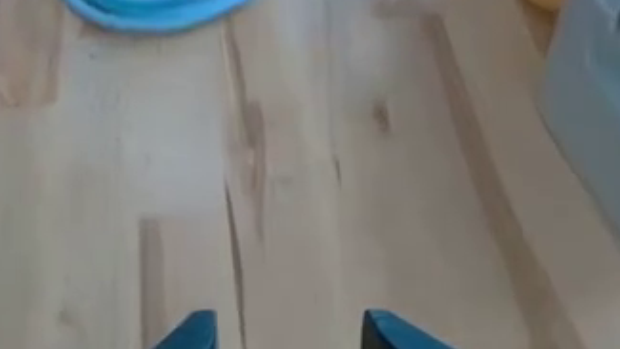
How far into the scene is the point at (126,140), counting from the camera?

32.0 cm, roughly.

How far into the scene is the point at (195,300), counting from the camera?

27.1 cm, roughly.

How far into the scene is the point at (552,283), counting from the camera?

28.2 cm, roughly.

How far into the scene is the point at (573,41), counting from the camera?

29.3 cm, roughly.

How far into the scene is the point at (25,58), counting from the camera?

35.1 cm, roughly.

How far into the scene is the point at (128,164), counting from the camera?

31.2 cm, roughly.

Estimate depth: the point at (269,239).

It's about 29.0 cm away.

